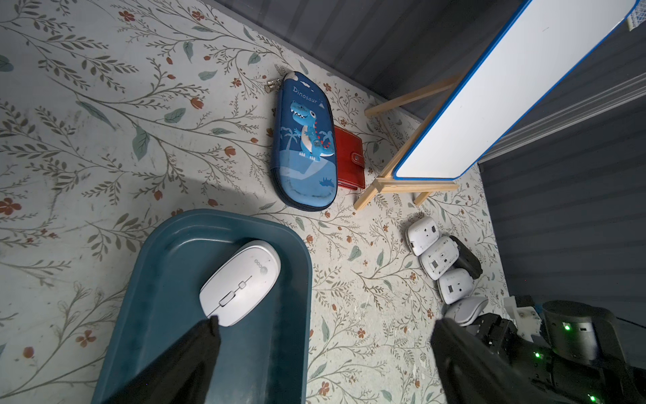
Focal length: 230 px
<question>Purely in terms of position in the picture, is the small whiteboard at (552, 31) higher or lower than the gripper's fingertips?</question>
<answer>Higher</answer>
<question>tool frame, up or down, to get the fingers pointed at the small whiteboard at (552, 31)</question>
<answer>Up</answer>
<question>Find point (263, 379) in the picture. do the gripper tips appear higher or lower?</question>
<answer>Higher</answer>
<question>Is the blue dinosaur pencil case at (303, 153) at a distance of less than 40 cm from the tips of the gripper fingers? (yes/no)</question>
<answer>Yes</answer>
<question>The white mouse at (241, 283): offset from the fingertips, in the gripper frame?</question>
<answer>Left: 8.9 cm, down: 9.9 cm and forward: 12.1 cm</answer>
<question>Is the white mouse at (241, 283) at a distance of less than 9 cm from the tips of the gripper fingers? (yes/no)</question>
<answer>No</answer>
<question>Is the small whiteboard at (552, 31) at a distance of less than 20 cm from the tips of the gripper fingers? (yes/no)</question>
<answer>No</answer>
